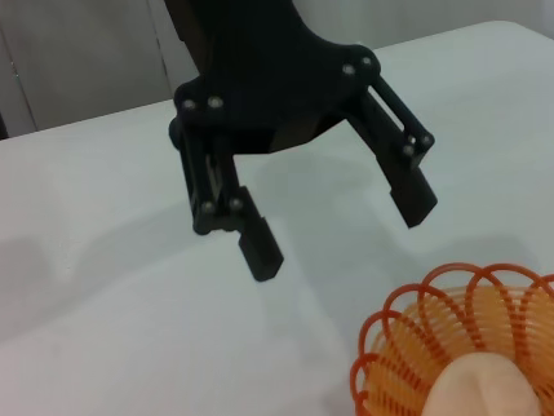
**What margin of depth does the point at (502, 145) have over the basket at (523, 309)? In millimeters, please. Number only.**
244

**How much distance separates the camera from the point at (127, 16)? In millimeters, please. Number only.**
2127

**How far into the scene is the point at (253, 41), counting from the camera? In millimeters, please. Number only.**
337

**The point at (402, 313) is how far from the camera? In millimeters, please. Number only.**
398

**Along the viewing direction, how far away is the point at (353, 171)? In millimeters, please. Number only.**
629

